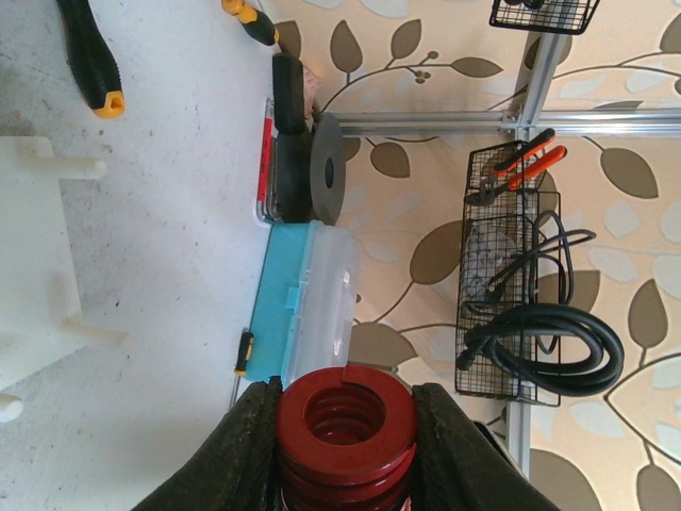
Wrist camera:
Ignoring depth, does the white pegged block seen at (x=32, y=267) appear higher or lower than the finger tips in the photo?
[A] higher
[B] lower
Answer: A
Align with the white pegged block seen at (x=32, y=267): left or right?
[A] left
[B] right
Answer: A
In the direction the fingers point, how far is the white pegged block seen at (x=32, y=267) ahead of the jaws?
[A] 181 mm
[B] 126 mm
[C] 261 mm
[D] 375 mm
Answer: A
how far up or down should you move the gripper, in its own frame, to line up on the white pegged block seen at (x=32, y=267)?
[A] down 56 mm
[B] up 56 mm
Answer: A
